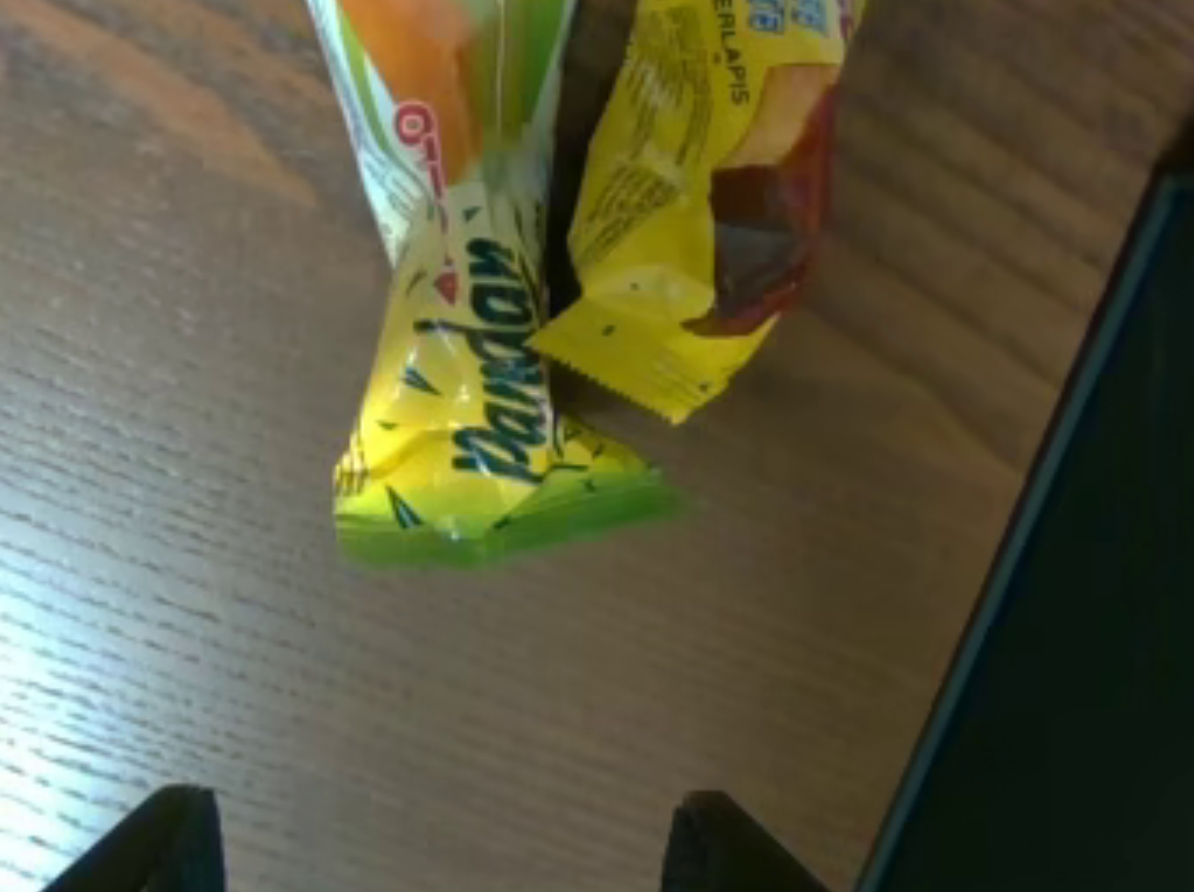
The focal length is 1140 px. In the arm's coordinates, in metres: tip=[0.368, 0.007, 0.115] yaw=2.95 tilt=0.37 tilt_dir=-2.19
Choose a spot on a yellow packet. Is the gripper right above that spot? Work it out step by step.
Yellow packet: at (695, 232)
Spot straight below the gripper: (327, 540)
Error right in the picture ~ 0.056 m
Error up in the picture ~ 0.057 m
Picture right, in the arm's axes = (cos(yaw), sin(yaw)) = (cos(2.95), sin(2.95)) = (-0.982, 0.190)
Picture up, in the arm's axes = (-sin(yaw), cos(yaw)) = (-0.190, -0.982)
Move = error right * picture right + error up * picture up = 0.056 * (-0.982, 0.190) + 0.057 * (-0.190, -0.982) = (-0.066, -0.045) m
New position = tip + move = (0.368, 0.007) + (-0.066, -0.045) = (0.302, -0.038) m
Length of the move = sqrt((-0.066)**2 + (-0.045)**2) = 0.080 m
Lined up (within 0.02 m)? 0.080 >= 0.02, so no
